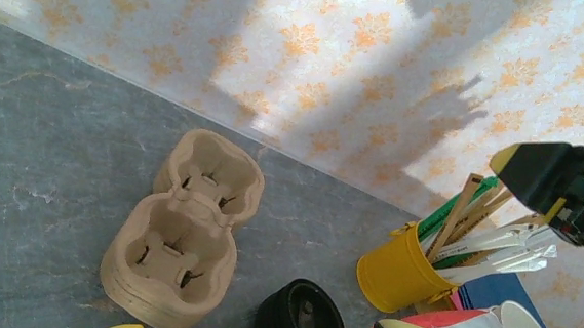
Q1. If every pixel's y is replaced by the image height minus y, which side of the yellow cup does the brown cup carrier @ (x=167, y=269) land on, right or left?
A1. left

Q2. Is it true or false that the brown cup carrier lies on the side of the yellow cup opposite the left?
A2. false

